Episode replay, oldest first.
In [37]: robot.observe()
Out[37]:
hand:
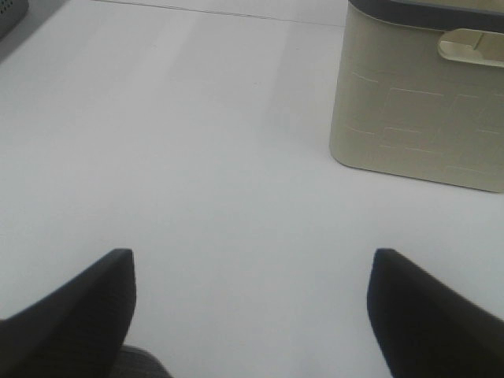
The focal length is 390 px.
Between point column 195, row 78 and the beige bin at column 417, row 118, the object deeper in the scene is point column 195, row 78.
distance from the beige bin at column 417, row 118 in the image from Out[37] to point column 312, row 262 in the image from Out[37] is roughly 17.7 centimeters
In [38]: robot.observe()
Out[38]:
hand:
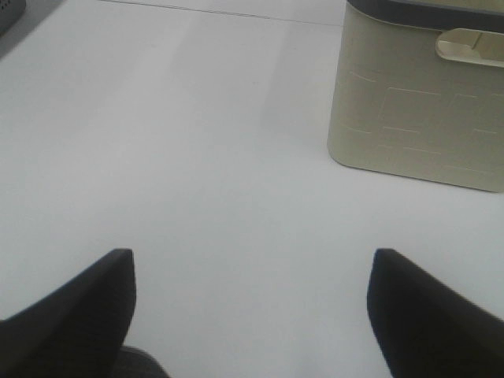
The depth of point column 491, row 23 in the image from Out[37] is 29.9 centimeters.
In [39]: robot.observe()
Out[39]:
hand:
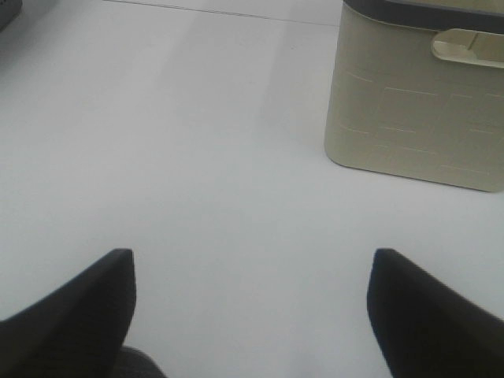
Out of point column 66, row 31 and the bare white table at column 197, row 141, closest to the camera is the bare white table at column 197, row 141.
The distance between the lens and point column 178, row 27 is 66.3 centimeters.
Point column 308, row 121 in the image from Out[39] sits 53.1 centimeters from the camera.
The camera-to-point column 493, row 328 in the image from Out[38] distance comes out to 7.7 centimeters.
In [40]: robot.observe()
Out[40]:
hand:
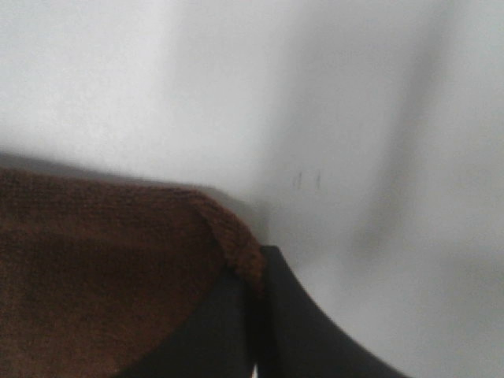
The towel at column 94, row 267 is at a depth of 12.1 centimeters.
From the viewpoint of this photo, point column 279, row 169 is 13.0 centimeters away.
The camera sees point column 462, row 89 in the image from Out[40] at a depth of 13.4 centimeters.
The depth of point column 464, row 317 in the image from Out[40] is 15.1 centimeters.
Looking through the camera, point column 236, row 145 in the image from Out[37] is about 49.8 centimeters away.
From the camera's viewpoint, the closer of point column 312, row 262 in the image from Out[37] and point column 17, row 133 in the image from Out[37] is point column 312, row 262 in the image from Out[37].
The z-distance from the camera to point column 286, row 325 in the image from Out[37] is 35.7 centimeters.
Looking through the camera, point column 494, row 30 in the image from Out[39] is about 30.2 centimeters away.
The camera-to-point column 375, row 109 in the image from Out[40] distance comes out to 13.1 centimeters.
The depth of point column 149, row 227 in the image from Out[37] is 41.7 centimeters.
